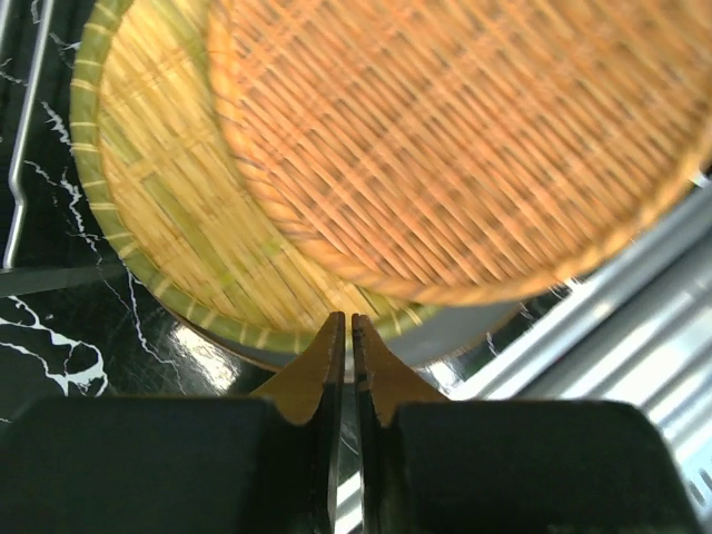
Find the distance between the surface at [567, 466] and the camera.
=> approximately 3 cm
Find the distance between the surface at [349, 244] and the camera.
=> approximately 19 cm
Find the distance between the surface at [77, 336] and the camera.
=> approximately 21 cm
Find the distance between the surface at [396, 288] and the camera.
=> approximately 18 cm
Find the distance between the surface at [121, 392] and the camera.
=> approximately 21 cm
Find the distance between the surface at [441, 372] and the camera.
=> approximately 24 cm
